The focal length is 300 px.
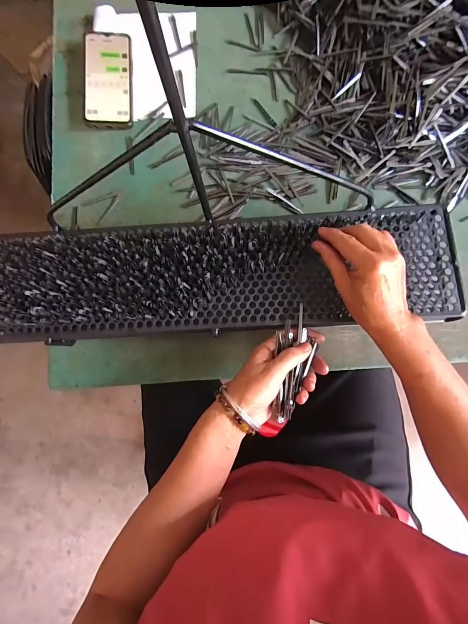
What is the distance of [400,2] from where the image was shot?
1.441 feet

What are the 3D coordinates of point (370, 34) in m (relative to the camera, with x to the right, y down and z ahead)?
(0.204, -0.415, 0.453)

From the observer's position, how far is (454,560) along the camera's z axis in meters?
0.232

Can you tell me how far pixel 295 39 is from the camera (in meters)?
0.502

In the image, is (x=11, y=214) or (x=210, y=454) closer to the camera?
(x=210, y=454)

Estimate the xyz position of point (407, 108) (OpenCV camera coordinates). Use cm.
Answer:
(25.4, -29.9, 44.3)

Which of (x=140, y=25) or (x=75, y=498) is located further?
(x=75, y=498)

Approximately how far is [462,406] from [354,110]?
1.440ft

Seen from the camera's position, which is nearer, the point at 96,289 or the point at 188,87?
the point at 96,289

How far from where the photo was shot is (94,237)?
0.388m

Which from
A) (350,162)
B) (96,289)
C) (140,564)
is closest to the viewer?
(140,564)

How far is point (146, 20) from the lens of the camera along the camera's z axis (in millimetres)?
167

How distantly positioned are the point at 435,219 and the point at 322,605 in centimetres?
41.1

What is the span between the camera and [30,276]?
1.242 feet

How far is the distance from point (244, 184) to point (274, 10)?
318mm

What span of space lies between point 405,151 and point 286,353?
0.364 metres

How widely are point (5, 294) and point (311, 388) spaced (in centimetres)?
39.0

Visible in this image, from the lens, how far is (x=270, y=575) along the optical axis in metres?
0.218

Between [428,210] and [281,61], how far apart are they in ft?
1.149

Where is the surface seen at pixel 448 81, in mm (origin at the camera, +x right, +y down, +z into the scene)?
(313, -337, 441)

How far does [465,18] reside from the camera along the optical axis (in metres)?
0.419

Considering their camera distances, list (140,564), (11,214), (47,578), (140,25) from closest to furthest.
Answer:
(140,564) < (140,25) < (47,578) < (11,214)

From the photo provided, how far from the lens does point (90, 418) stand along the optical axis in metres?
1.030
